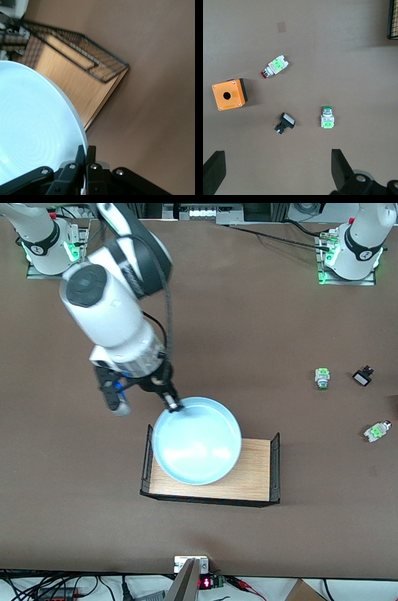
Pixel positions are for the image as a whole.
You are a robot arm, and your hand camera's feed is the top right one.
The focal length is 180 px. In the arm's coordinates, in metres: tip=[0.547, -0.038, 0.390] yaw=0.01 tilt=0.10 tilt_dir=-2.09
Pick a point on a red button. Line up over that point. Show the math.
Red button: pixel (275, 67)
Where the gripper would land: (294, 84)
Gap right in the image: about -0.054 m
Gap up in the image: about 0.052 m
Image right, in the arm's axes = (cos(yaw), sin(yaw)) = (cos(0.01), sin(0.01)) = (1.000, 0.010)
Image up, in the arm's axes = (-sin(yaw), cos(yaw)) = (-0.010, 1.000)
Move = gap right * image right + gap up * image up = -0.054 * (1.000, 0.010) + 0.052 * (-0.010, 1.000) = (-0.055, 0.051) m
New position = tip + move = (0.547, -0.038) + (-0.055, 0.051) = (0.492, 0.013) m
Length of the move = sqrt((-0.055)^2 + 0.051^2) = 0.075 m
Lined up already (within 0.02 m)? 0.075 >= 0.02, so no
